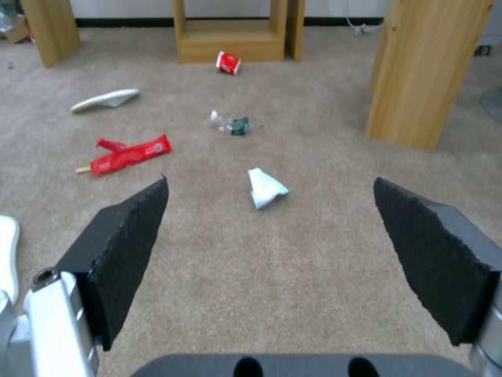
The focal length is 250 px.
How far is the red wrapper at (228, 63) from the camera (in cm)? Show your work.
True span ≈ 11.8 cm
Edge pixels: (217, 59), (239, 67)
Span in the image = √((239 − 217)² + (67 − 59)²) = 23 px
Depth = focal length × true span / span in the image = 250 × 11.8 / 23 = 128.3 cm
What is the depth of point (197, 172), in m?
0.796
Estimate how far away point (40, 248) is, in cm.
60.0
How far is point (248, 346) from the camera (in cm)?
47.2
